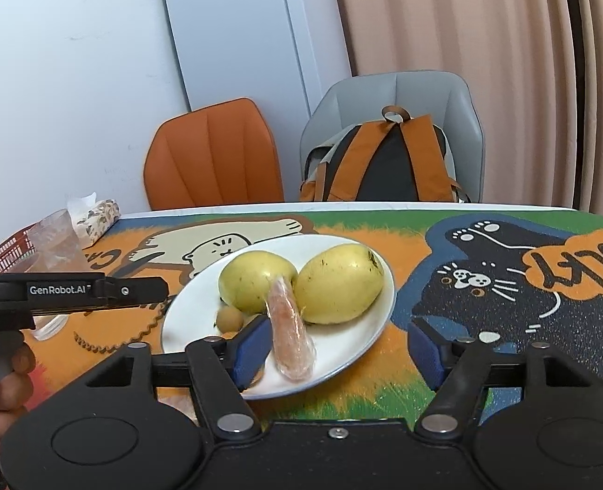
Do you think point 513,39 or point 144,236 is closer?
point 144,236

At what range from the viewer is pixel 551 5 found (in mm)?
840

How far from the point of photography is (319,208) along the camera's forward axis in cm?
52.7

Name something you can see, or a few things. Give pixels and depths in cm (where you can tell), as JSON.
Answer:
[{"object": "plate", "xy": [361, 342], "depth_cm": 23.5}, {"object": "tissue pack", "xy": [96, 212], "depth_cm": 66.6}, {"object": "red basket", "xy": [3, 254]}, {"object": "orange chair", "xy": [212, 156], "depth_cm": 114.9}, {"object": "backpack", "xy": [389, 160], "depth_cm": 70.5}]

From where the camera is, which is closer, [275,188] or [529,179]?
[275,188]

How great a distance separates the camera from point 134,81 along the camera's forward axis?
101.4cm

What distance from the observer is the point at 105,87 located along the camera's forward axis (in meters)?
0.91

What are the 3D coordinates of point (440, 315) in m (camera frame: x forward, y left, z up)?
(0.278, -0.119, -0.062)

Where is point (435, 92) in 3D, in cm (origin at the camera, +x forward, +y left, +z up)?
(71.8, -30.8, 36.0)

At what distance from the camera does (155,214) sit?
697 millimetres

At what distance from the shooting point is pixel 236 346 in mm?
107

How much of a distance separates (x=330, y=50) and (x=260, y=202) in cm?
62.0

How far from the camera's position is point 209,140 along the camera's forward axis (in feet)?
3.74

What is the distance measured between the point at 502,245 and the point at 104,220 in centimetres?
74.4

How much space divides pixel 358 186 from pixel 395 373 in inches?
20.59

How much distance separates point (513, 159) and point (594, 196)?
45.6cm

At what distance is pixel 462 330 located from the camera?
0.26 meters

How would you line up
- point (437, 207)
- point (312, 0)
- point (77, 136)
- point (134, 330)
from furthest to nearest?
point (312, 0)
point (77, 136)
point (437, 207)
point (134, 330)
